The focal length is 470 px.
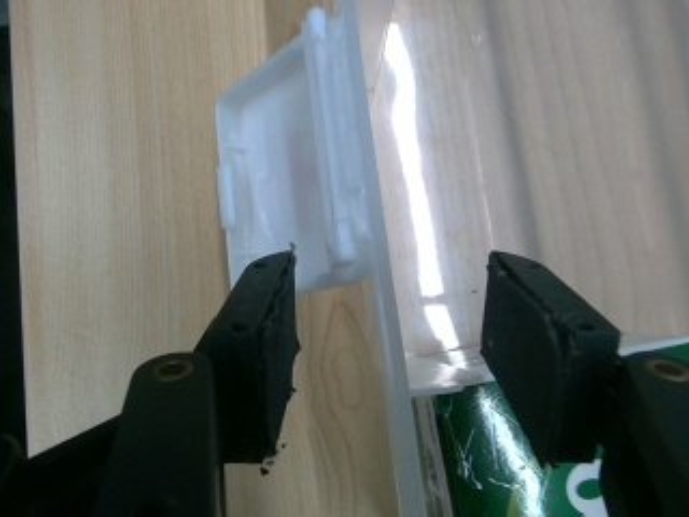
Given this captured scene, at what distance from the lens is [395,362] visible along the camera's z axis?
0.103 meters

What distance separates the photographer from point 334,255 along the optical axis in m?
0.105

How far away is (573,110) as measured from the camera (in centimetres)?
21.7

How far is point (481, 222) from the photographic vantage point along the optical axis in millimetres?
207

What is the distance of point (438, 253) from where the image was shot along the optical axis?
20.4 cm

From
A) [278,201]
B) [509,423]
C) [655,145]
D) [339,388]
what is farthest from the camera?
[655,145]

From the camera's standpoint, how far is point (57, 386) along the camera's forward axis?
0.189 m

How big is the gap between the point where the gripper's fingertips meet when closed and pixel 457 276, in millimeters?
98

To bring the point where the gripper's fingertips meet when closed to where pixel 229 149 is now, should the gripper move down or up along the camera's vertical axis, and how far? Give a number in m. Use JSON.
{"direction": "up", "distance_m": 0.042}

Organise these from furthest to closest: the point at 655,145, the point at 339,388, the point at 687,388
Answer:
the point at 655,145 > the point at 339,388 > the point at 687,388

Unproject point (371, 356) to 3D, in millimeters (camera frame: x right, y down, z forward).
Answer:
(11, 41, 196)

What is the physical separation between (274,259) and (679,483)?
76 millimetres

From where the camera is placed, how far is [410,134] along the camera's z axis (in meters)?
0.211

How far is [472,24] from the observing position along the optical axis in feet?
0.725

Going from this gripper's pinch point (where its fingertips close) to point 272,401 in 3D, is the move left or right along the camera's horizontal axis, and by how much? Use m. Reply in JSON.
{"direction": "left", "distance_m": 0.022}

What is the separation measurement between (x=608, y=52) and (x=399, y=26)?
102 mm

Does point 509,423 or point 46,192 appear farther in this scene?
point 46,192

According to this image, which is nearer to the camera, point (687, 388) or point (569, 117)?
point (687, 388)

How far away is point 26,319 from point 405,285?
0.516ft

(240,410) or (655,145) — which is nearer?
(240,410)

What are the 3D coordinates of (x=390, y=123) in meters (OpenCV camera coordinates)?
(0.021, -0.061, 0.212)

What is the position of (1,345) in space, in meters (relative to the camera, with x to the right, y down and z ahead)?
(-0.161, 0.041, 0.220)

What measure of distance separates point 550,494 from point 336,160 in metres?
0.098

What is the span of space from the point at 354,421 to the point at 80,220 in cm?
14.3

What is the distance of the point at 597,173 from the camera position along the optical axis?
213mm

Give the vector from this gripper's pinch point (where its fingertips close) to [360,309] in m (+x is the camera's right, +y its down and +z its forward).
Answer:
(-0.004, 0.015, 0.087)

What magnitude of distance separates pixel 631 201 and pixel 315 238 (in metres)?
0.170
